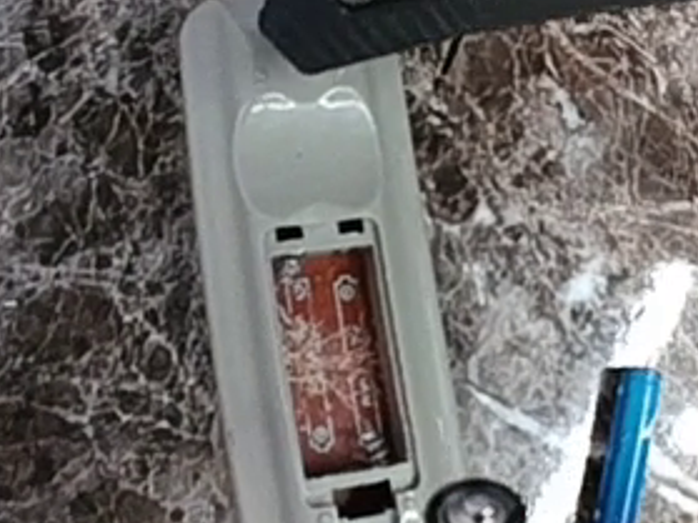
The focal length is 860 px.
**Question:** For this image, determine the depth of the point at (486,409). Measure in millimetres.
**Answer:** I'd say 197 millimetres.

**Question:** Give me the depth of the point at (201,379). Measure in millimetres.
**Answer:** Close to 187 millimetres.

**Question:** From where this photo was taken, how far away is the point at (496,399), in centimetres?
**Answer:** I'd say 19.8 centimetres.

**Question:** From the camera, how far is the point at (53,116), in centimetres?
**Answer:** It's roughly 18.9 centimetres from the lens.

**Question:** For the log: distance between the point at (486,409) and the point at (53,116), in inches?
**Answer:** It comes to 4.8 inches.

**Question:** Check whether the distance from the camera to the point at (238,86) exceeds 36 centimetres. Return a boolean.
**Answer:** false

